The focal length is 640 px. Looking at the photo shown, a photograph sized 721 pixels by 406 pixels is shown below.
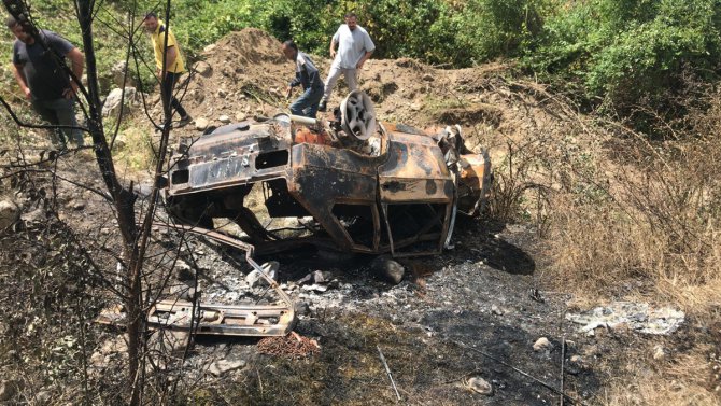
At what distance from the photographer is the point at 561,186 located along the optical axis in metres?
7.83

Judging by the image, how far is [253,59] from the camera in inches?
445

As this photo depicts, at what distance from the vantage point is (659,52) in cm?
952

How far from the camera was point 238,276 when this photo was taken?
20.6ft

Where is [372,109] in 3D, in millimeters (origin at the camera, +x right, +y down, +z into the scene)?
(119, -900, 6168)

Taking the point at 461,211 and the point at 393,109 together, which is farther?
the point at 393,109

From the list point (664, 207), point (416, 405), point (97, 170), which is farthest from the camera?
point (97, 170)

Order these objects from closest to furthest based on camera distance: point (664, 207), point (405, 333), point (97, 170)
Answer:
1. point (405, 333)
2. point (664, 207)
3. point (97, 170)

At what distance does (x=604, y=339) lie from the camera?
5453 millimetres

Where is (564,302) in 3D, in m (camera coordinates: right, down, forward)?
(1.98, 0.96, 6.23)

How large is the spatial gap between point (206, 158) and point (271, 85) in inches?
207

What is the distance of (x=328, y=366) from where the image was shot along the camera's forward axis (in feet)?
15.7

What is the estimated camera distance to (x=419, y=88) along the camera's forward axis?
37.7 feet

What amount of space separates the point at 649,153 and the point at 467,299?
298cm

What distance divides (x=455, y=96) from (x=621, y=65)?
2.77 metres

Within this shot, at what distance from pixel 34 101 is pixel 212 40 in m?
5.46

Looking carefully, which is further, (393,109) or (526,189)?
(393,109)

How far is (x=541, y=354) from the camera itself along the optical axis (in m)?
5.23

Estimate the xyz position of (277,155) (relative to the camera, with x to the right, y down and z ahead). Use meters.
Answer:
(-0.81, -0.46, 6.22)

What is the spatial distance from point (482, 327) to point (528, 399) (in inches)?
39.7

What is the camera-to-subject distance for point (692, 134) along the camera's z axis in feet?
25.9

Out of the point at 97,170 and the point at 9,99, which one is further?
the point at 9,99

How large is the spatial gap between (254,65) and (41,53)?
4.71 meters
